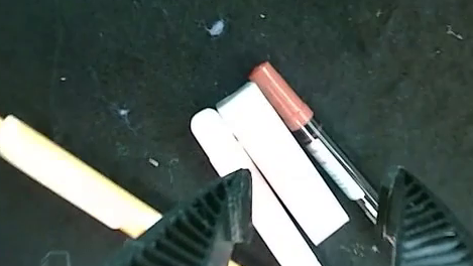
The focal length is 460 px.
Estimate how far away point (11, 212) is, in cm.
16.0
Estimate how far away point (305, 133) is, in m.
0.178
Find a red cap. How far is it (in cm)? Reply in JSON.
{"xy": [283, 92], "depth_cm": 17.2}
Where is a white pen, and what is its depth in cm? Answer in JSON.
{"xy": [275, 227], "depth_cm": 17.2}
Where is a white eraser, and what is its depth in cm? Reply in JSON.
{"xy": [280, 166], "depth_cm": 17.1}
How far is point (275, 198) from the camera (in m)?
0.174
